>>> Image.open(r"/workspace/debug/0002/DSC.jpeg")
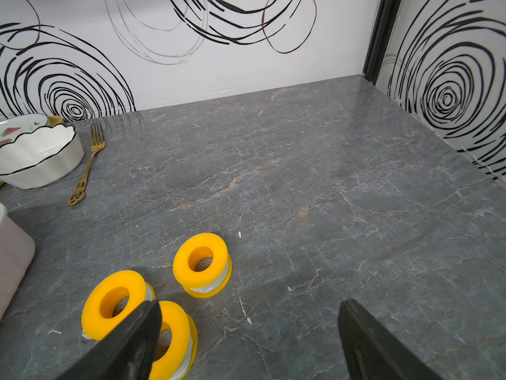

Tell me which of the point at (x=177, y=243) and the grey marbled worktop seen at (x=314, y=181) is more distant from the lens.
the grey marbled worktop seen at (x=314, y=181)
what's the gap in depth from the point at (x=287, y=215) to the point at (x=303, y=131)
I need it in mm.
122 millimetres
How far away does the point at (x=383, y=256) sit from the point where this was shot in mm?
231 millimetres
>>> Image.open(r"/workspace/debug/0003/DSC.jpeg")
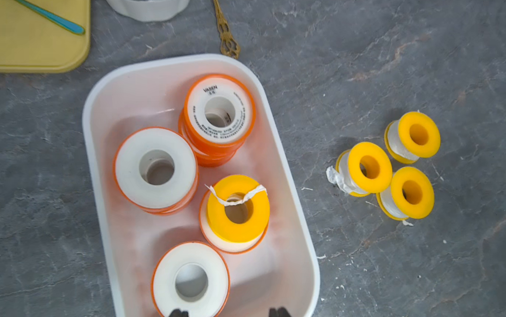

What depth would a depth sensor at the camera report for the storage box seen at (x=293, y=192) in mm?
226 millimetres
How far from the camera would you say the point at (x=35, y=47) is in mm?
259 millimetres
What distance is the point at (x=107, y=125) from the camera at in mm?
226 millimetres
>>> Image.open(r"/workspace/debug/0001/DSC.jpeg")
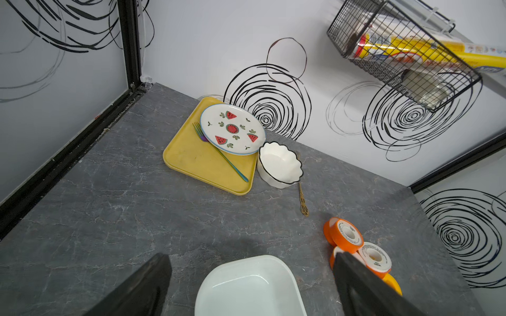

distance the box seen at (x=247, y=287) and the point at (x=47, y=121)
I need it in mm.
480 millimetres
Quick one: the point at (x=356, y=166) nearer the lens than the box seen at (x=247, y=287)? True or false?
false
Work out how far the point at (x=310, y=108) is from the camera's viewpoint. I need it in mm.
617 millimetres
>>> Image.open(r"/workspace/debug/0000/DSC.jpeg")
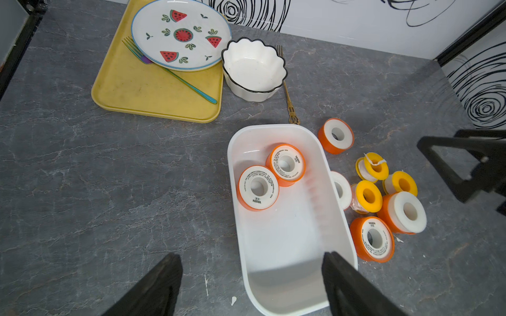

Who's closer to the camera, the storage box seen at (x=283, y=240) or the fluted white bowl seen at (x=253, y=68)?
the storage box
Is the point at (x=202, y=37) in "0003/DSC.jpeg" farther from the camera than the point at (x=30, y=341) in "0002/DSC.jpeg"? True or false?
true
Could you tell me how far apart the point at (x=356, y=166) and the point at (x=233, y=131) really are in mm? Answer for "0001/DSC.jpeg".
525 millimetres
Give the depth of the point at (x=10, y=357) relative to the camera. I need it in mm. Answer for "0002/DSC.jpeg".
198 millimetres
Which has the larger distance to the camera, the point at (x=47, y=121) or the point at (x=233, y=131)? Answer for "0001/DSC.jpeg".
the point at (x=233, y=131)
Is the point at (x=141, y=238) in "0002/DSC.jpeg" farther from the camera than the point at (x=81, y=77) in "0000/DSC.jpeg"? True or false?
false
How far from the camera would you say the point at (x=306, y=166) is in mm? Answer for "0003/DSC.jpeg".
312 millimetres
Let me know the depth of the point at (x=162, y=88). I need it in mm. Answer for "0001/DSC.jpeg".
562 millimetres
